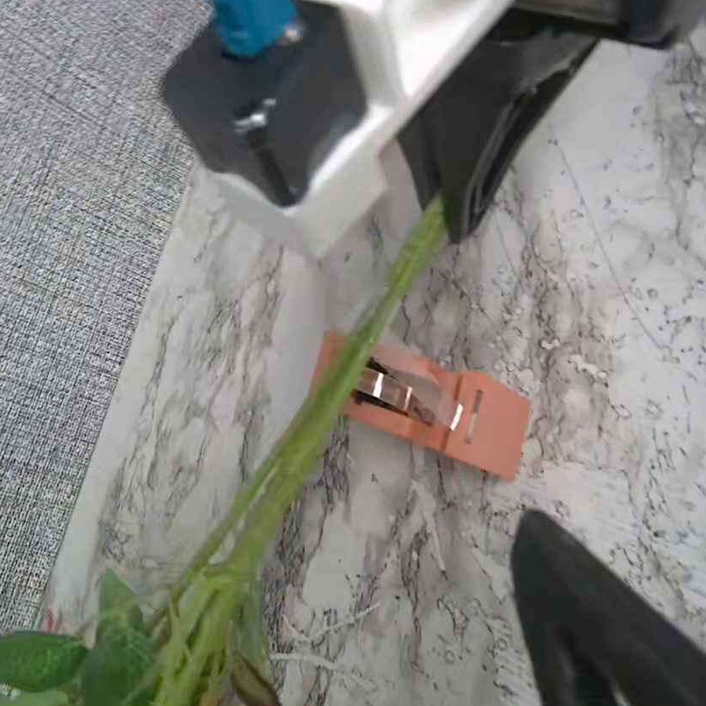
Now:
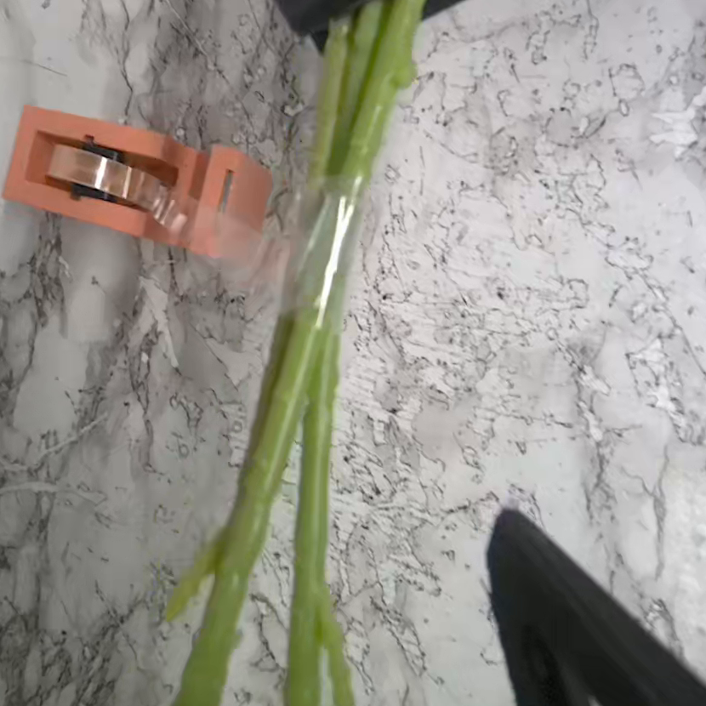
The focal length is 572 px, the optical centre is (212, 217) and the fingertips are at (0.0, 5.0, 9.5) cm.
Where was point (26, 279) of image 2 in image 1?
[320, 469]
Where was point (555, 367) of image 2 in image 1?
out of view
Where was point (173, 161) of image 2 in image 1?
[437, 381]
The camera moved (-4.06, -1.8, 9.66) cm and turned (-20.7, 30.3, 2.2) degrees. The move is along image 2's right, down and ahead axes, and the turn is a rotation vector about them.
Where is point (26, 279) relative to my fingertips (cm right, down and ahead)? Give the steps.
Match in image 1: (320, 469)
Lens distortion: small, but non-square pixels can throw off triangulation
Estimated depth ≈ 31.7 cm
Right of the camera ≈ -10.3 cm
Down from the camera ≈ 3.2 cm
Offset = (right, down, depth) - fingertips = (-10.3, 3.2, 31.7) - (0.0, 5.0, 9.5) = (-10.3, -1.8, 22.2) cm
Would the fingertips close on that exact spot? no
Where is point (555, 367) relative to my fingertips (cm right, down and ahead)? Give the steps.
Match in image 1: out of view, so can't triangulate
Estimated depth ≈ 23.4 cm
Right of the camera ≈ 14.0 cm
Down from the camera ≈ 5.8 cm
Offset = (right, down, depth) - fingertips = (14.0, 5.8, 23.4) - (0.0, 5.0, 9.5) = (14.0, 0.8, 13.9) cm
Would the fingertips close on that exact spot? no
